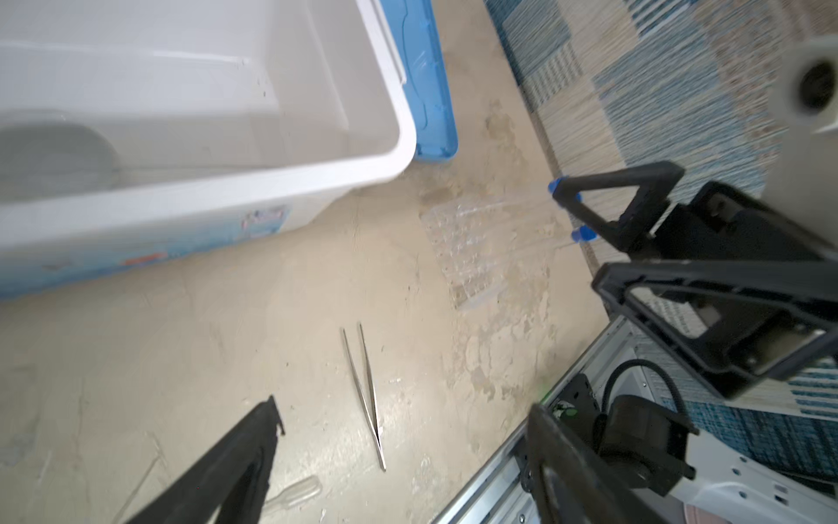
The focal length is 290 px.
<question>What distance is the tweezers at column 371, row 413 from the camera at? Roughly is fine.</question>
<answer>31 cm.</answer>
<question>For alignment with the tweezers at column 371, row 413, what lateral step should the arm take? Roughly is fine.</question>
<answer>3 cm left.</answer>
